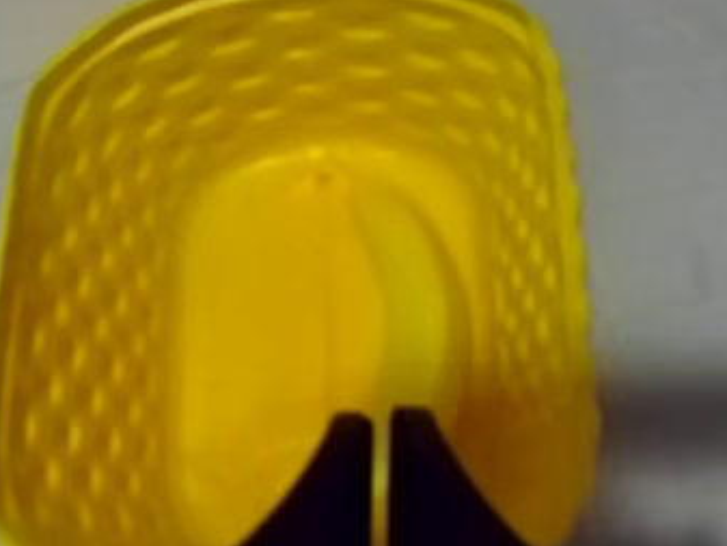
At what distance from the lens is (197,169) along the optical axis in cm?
35.8

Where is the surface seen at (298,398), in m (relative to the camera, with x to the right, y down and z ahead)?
(-0.026, 0.050, 0.332)

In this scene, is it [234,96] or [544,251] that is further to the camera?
[234,96]

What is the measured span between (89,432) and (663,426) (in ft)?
0.696

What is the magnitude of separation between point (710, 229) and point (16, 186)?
0.884 ft

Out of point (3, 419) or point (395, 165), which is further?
point (395, 165)

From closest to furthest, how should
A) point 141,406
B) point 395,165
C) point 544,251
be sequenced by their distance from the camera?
1. point 544,251
2. point 141,406
3. point 395,165

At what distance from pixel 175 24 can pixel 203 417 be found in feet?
0.509

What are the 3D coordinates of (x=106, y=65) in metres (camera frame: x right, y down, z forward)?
(-0.095, -0.076, 0.293)

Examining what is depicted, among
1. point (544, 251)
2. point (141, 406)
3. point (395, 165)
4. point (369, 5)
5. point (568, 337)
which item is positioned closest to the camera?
point (568, 337)

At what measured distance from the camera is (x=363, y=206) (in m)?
0.358

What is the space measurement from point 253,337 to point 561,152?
0.156 metres

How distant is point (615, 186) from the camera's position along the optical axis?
342 millimetres

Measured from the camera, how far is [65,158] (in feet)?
0.965

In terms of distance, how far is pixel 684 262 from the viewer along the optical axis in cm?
32.6

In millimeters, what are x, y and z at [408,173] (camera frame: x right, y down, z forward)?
(19, -42, 358)

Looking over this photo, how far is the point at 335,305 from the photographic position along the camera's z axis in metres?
0.344

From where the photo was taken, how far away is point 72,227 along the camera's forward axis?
295 millimetres

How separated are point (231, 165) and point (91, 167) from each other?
0.075 meters

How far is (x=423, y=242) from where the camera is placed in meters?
0.347

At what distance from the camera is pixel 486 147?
0.325m

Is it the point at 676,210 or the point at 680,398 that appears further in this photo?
the point at 676,210

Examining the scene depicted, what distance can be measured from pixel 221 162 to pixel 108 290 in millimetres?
81
